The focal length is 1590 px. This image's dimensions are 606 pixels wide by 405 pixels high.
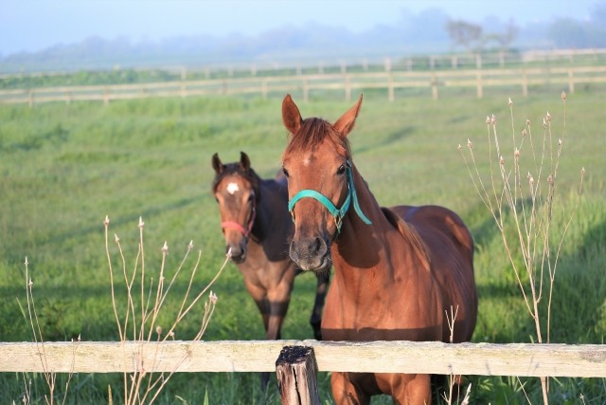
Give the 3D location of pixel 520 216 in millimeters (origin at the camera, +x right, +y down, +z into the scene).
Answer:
(2705, 177, 19796)

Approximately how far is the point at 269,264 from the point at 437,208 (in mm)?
3288

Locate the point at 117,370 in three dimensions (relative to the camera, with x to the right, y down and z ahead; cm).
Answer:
(-85, 77, 732)

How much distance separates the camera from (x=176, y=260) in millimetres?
21418

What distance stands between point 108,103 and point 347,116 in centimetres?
5622

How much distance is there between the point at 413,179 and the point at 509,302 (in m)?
15.9

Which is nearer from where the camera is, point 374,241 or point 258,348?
point 258,348

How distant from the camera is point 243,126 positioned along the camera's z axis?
5393cm

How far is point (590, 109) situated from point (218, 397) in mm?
42022

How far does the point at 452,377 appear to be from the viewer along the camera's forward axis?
695 centimetres

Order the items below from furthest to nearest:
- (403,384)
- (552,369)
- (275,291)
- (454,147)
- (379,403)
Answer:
(454,147) > (275,291) > (379,403) > (403,384) > (552,369)

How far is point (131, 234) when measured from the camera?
80.9ft

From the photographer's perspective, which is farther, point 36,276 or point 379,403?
point 36,276

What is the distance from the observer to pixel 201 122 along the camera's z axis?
5396 centimetres

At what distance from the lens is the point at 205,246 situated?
900 inches

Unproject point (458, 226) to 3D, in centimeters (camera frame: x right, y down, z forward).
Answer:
(119, 18, 1217)

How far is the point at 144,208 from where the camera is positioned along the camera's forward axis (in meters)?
29.8

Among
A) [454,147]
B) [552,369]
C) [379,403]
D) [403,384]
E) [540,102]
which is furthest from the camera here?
[540,102]

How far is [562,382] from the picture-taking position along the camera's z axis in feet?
37.6

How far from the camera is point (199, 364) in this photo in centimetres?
714

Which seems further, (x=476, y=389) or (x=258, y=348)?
(x=476, y=389)

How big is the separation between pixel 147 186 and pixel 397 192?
8.18m

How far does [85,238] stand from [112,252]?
6.91 ft
